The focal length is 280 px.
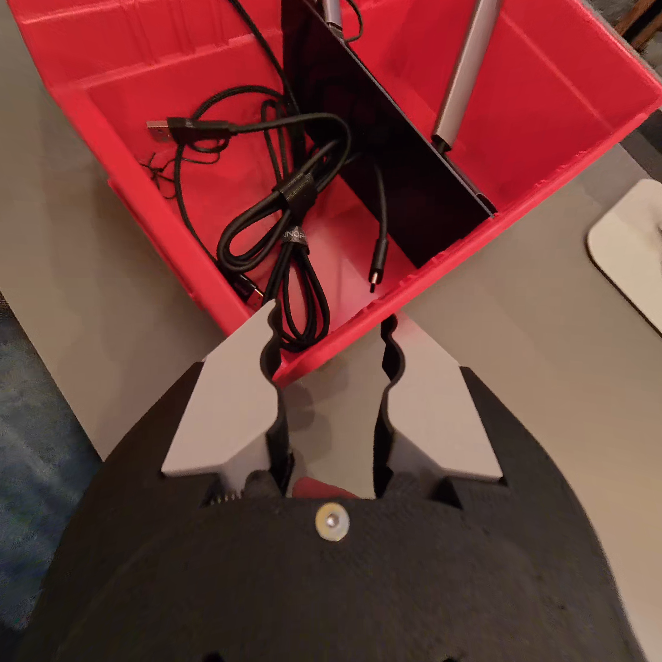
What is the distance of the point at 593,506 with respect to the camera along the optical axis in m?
0.202

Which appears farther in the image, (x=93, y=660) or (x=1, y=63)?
(x=1, y=63)

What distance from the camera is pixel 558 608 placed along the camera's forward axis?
0.041 metres

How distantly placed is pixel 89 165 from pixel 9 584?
0.250m

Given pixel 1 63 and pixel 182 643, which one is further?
pixel 1 63

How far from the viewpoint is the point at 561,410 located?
218mm

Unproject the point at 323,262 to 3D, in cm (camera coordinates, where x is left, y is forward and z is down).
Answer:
(0.6, 20.7, -5.1)

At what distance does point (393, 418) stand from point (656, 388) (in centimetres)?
31.7

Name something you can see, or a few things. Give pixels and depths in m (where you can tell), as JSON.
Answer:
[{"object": "grey hub", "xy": [458, 82], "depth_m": 0.183}, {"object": "usb-c cables", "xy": [286, 222]}, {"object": "black divider", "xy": [387, 143], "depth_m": 0.176}, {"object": "red bin", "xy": [537, 118], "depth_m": 0.212}]

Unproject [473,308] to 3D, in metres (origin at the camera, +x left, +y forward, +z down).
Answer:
(-0.117, 0.228, -0.019)

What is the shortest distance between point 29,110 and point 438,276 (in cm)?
30.2

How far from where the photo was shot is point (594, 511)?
0.201m

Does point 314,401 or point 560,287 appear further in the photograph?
point 560,287

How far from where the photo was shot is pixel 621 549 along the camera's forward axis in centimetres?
19.8

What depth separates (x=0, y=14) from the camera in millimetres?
212

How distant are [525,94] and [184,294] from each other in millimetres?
291

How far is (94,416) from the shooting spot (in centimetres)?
15.8

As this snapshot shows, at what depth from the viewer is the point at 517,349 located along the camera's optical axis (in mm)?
226
